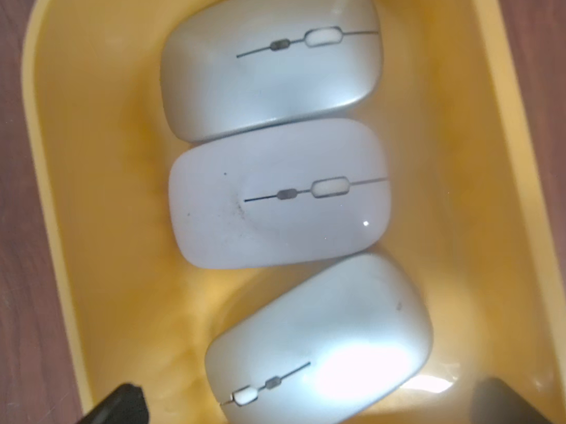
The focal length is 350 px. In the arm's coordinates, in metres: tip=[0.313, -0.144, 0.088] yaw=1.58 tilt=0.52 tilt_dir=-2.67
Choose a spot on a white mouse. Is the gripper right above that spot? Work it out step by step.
White mouse: at (336, 344)
Where the gripper would land: (345, 322)
Error right in the image ≈ -0.003 m
Error up in the image ≈ -0.009 m
Image right, in the arm's axes = (cos(yaw), sin(yaw)) = (cos(1.58), sin(1.58)) = (-0.009, 1.000)
Image up, in the arm's axes = (-sin(yaw), cos(yaw)) = (-1.000, -0.009)
Move = error right × image right + error up × image up = -0.003 × (-0.009, 1.000) + (-0.009) × (-1.000, -0.009) = (0.009, -0.003) m
Goal = tip + move = (0.313, -0.144) + (0.009, -0.003) = (0.322, -0.147) m
Distance to move = √(0.009² + (-0.003)²) = 0.009 m
Lined up (within 0.02 m)? 0.009 < 0.02, so yes
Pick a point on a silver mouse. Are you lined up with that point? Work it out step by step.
Silver mouse: at (274, 57)
Where the gripper would land: (345, 322)
Error right in the image ≈ -0.029 m
Error up in the image ≈ 0.104 m
Image right, in the arm's axes = (cos(yaw), sin(yaw)) = (cos(1.58), sin(1.58)) = (-0.009, 1.000)
Image up, in the arm's axes = (-sin(yaw), cos(yaw)) = (-1.000, -0.009)
Move = error right × image right + error up × image up = -0.029 × (-0.009, 1.000) + 0.104 × (-1.000, -0.009) = (-0.104, -0.030) m
Goal = tip + move = (0.313, -0.144) + (-0.104, -0.030) = (0.209, -0.174) m
Distance to move = √((-0.104)² + (-0.030)²) = 0.108 m
Lined up (within 0.02 m)? 0.108 ≥ 0.02, so no
